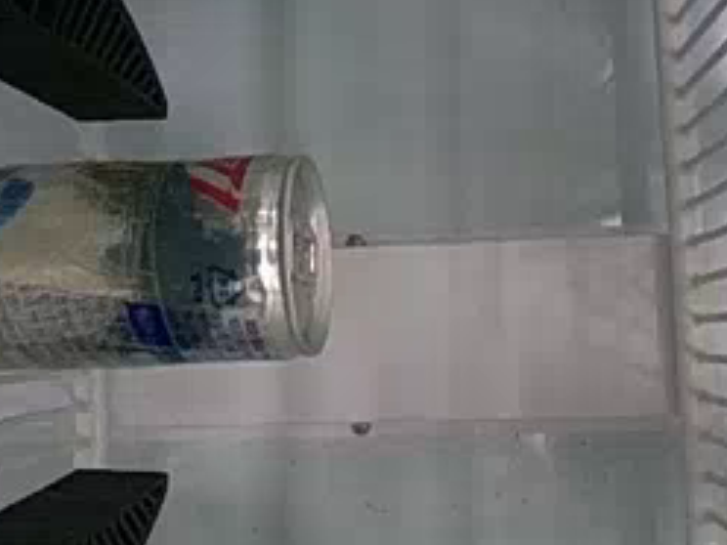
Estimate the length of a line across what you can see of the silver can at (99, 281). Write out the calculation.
Real size ≈ 4.9 cm
Edge pixels: (95, 162), (102, 364)
Apparent size = √((102 - 95)² + (364 - 162)²) = 202 px
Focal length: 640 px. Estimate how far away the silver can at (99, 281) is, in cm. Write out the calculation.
Distance = focal length · real size / apparent size = 640 · 4.9 / 202 = 15.5 cm
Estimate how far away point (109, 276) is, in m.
0.143
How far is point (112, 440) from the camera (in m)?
0.309
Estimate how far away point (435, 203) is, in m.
0.313
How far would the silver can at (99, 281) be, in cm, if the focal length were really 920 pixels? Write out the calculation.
Distance = focal length · real size / apparent size = 920 · 4.9 / 202 = 22.3 cm
